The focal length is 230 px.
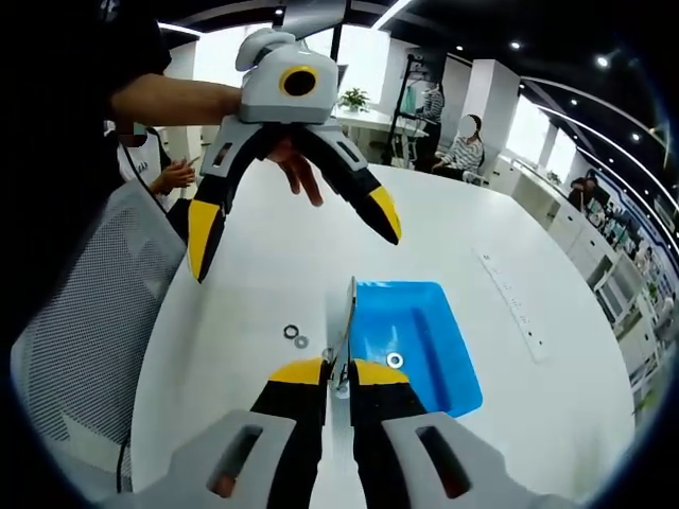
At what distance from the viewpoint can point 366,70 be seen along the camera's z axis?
289.0 cm

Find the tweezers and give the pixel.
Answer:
(347, 317)

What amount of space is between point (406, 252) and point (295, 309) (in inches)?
8.87

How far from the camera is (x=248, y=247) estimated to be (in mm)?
351

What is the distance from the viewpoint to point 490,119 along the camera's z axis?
2725mm

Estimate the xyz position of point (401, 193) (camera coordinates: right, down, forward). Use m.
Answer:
(0.170, -0.184, 0.591)

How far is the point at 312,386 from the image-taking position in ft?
0.252

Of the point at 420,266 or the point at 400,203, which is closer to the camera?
the point at 420,266

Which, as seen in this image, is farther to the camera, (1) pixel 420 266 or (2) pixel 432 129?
(2) pixel 432 129

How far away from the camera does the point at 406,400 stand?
6.8 cm

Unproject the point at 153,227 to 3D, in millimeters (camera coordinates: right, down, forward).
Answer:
(-293, -50, 257)

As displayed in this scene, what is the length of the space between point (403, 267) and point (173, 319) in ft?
1.180

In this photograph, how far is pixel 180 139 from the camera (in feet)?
7.396

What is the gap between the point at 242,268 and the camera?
31.5cm

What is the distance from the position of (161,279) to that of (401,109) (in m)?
1.966

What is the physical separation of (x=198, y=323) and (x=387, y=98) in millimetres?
4385

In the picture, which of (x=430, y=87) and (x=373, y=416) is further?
(x=430, y=87)

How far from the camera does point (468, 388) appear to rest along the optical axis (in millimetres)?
178
